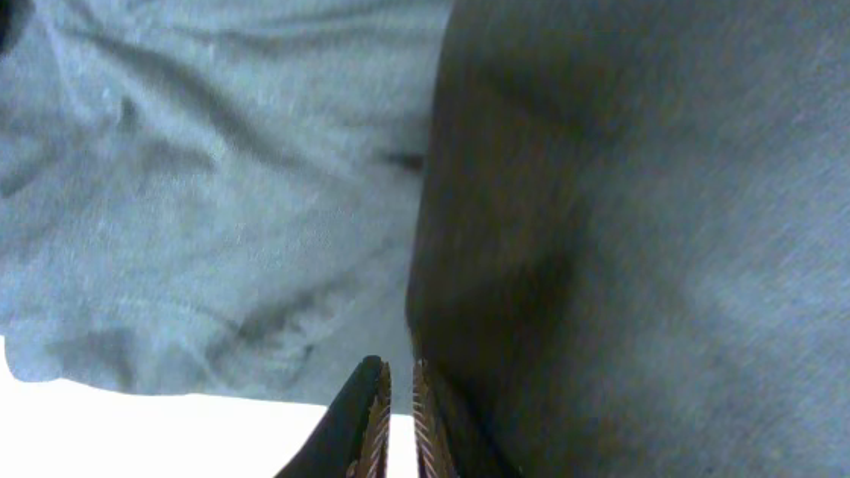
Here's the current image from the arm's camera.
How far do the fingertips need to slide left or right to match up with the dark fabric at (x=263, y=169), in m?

Probably 0.046m to the left.

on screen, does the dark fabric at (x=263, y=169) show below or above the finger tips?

The dark fabric at (x=263, y=169) appears above the finger tips in the shot.

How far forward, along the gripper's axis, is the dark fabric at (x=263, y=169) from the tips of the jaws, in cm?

About 8.2cm along the axis.

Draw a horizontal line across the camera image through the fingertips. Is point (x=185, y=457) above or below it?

In the camera image, point (x=185, y=457) is below the fingertips.

